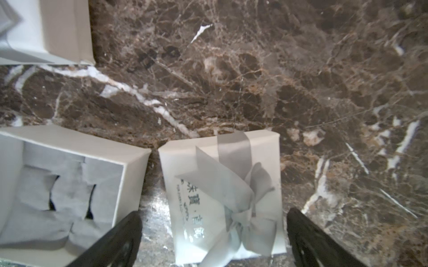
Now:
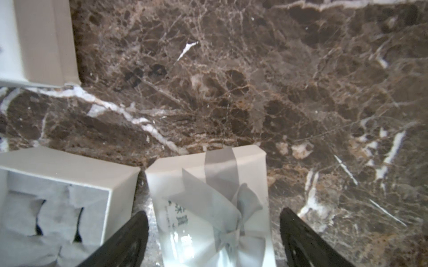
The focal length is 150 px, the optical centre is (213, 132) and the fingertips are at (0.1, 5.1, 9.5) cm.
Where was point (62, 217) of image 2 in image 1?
[75, 193]
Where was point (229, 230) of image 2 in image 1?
[242, 209]
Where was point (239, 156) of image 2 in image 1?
[253, 137]
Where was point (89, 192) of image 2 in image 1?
[102, 169]
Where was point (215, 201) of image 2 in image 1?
[227, 180]
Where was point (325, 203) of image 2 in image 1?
[335, 191]
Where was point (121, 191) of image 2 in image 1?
[133, 170]
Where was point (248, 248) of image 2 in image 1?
[259, 230]
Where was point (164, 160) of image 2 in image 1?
[176, 142]
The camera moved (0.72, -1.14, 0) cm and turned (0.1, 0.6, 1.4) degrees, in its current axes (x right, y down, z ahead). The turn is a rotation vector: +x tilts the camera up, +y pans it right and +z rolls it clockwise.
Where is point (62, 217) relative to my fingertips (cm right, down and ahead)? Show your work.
In image 1: (75, 193)
Lens distortion: small
With the camera's turn undone = (75, 193) rotated by (-0.1, -0.6, -1.4) degrees = (74, 197)
Disparity in y = 197 − 217 = -20 px
Pixels from centre = 197 − 132 = 65 px
Depth = (focal length × move down − pixels from centre × move ahead) / disparity = (150 × (-1.14) − 65 × 0) / (-20) = (-171 − 0) / (-20) = -171 / (-20) = 8.6 cm
Right of the camera ≈ -8.7 cm
Down from the camera ≈ 4.6 cm
From the fingertips = (right, down, depth) − fingertips = (-8.7, 4.6, 8.6) − (0.1, 5.1, 9.5) = (-8.8, -0.5, -0.9) cm
Would closing now pinch that exact spot? no
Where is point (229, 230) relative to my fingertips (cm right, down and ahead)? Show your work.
In image 1: (242, 209)
Lens distortion: small
With the camera's turn undone = (242, 209) rotated by (-0.1, -0.6, -1.4) degrees = (242, 208)
Disparity in y = 208 − 230 = -22 px
Pixels from centre = 208 − 132 = 76 px
Depth = (focal length × move down − pixels from centre × move ahead) / disparity = (150 × (-1.14) − 76 × 0) / (-22) = (-171 − 0) / (-22) = -171 / (-22) = 7.8 cm
Right of the camera ≈ 0.9 cm
Down from the camera ≈ 4.7 cm
From the fingertips = (right, down, depth) − fingertips = (0.9, 4.7, 7.8) − (0.1, 5.1, 9.5) = (0.8, -0.4, -1.7) cm
Would closing now pinch that exact spot? maybe
